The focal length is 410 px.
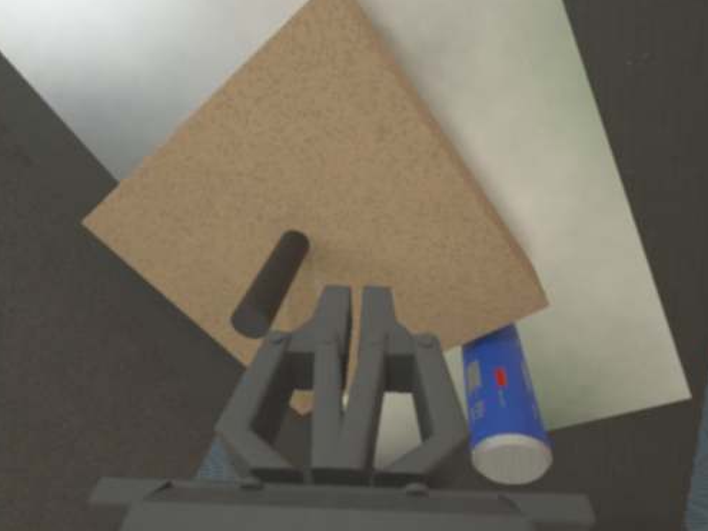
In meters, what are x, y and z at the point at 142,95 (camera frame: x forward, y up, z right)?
(0.316, 0.132, -0.162)

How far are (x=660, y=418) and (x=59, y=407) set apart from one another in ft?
2.586

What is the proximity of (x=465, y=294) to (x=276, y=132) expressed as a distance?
0.578 ft

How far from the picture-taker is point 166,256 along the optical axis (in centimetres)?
33.0

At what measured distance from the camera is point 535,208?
0.315 m

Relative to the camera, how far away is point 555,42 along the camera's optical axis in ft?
0.827

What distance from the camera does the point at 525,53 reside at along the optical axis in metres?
0.258

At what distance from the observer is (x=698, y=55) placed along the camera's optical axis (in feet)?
0.798

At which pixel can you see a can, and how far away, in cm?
(504, 410), 28.5 cm

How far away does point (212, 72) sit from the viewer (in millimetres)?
298

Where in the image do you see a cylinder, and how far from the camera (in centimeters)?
[271, 286], 24.2 centimeters

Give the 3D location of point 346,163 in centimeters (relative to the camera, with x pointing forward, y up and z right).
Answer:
(26.3, 6.7, -0.4)

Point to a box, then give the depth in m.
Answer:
[328,182], 0.273 m

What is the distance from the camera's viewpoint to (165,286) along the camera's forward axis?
347mm

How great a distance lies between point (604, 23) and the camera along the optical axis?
0.796 feet
